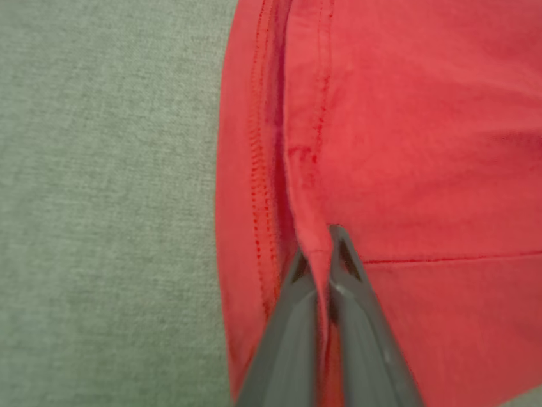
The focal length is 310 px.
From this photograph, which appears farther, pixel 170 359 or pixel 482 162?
pixel 482 162

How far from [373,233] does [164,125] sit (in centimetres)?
8.0

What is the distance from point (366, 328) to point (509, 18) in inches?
7.21

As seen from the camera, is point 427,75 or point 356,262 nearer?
point 356,262

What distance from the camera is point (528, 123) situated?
122mm

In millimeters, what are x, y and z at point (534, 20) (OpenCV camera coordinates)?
(139, -98, 146)

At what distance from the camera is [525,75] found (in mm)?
141

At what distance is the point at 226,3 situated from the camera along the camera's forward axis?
0.479ft

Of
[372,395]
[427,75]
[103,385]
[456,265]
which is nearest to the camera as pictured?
[372,395]

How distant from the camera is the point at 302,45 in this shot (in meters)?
0.134

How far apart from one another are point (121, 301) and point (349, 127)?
9.7cm

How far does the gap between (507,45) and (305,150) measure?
13.0 centimetres

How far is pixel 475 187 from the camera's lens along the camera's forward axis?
111mm

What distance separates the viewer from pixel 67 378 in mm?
78

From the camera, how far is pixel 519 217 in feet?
0.355

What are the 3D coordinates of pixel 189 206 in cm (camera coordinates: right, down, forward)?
(-2.4, 0.1, 9.9)

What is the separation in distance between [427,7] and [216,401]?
7.63 inches

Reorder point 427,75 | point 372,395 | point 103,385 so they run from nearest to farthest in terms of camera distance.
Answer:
point 372,395 < point 103,385 < point 427,75

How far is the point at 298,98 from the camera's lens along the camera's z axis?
0.400 feet

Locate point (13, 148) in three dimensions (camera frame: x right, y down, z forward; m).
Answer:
(-0.077, -0.016, 0.102)

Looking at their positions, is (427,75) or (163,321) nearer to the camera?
(163,321)

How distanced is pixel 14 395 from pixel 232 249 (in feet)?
0.208

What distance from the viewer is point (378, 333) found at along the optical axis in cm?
6.3
